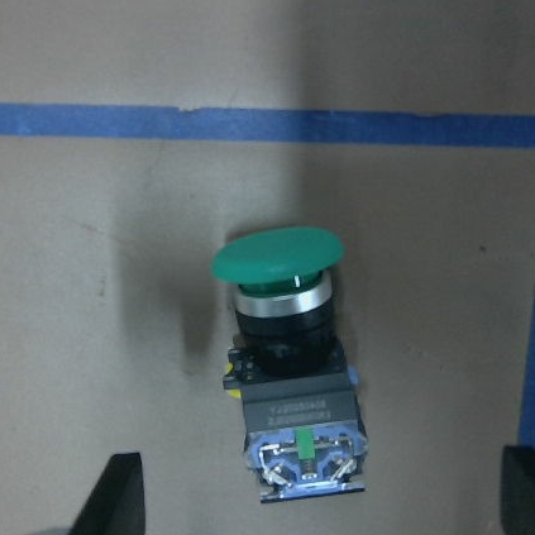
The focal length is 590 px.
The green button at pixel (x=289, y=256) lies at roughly 16.3 centimeters from the camera.
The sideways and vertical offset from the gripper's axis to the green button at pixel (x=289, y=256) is 0.8 centimeters left and 5.6 centimeters up.
